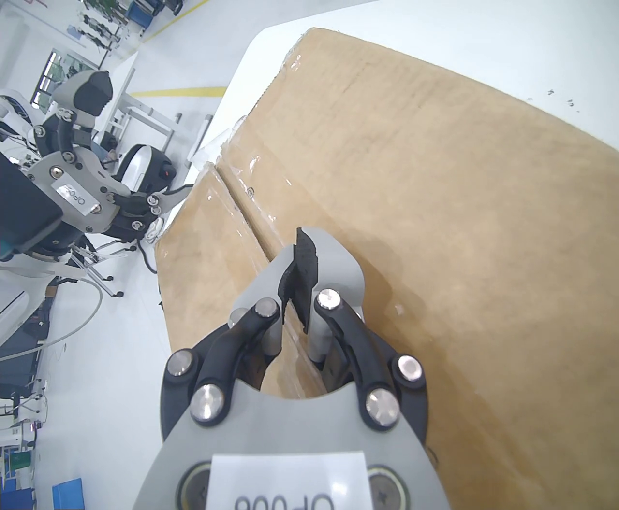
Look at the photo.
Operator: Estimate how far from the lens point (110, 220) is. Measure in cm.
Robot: It's 22.9 cm away.
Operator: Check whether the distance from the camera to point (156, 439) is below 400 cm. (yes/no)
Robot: Yes
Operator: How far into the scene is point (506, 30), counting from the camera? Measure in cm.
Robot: It's roughly 22.1 cm from the lens.
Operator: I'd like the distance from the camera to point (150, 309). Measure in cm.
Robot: About 180.0 cm from the camera.
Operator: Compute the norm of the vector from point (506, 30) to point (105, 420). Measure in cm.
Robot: About 321.5 cm.
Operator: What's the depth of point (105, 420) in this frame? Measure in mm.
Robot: 1906 mm, roughly.
